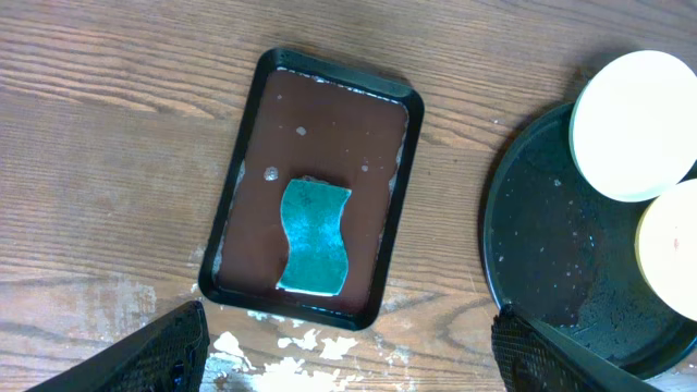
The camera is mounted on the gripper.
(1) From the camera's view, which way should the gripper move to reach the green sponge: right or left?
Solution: left
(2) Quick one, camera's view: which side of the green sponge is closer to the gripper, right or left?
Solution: right
